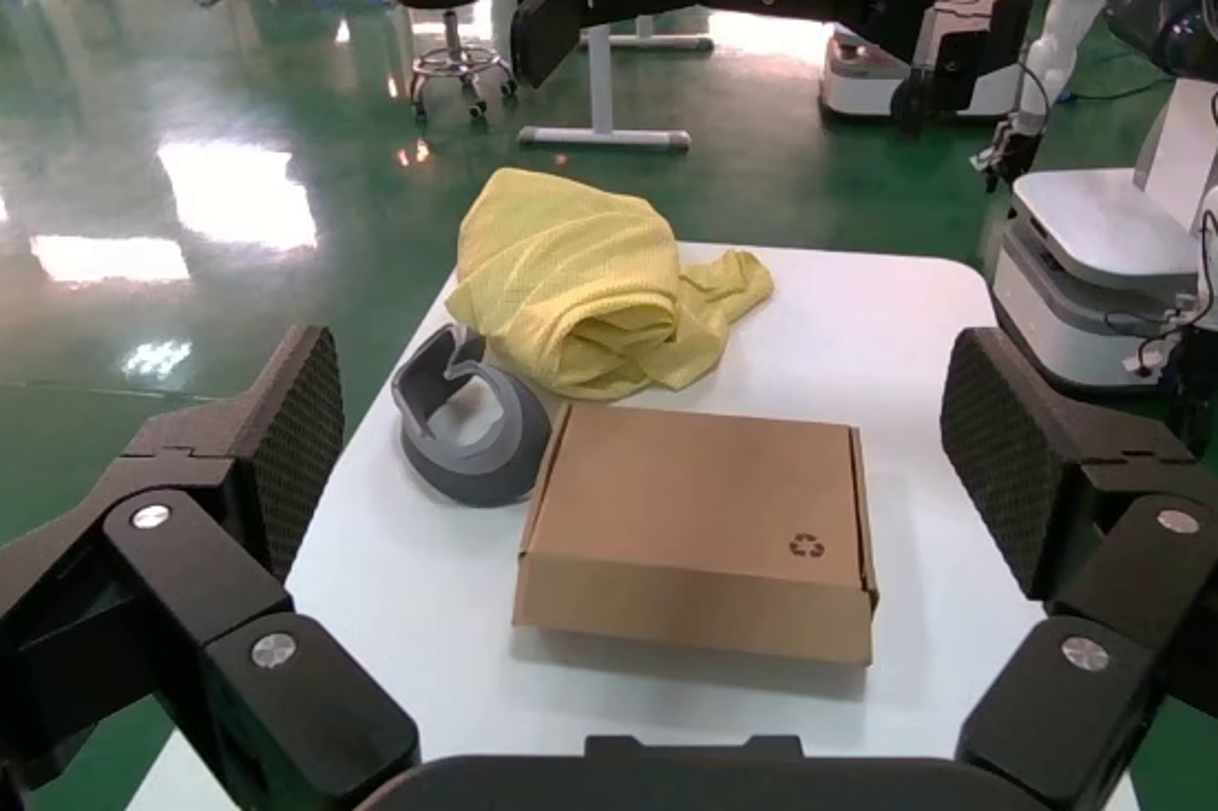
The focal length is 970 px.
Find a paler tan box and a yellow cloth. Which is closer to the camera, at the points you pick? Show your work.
Paler tan box: pixel (699, 520), depth ~ 67.8 cm
Yellow cloth: pixel (602, 286), depth ~ 93.1 cm
Depths: 67.8 < 93.1
Closer to the camera: paler tan box
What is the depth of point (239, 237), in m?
2.863
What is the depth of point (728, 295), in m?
1.027
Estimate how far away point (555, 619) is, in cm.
62.5
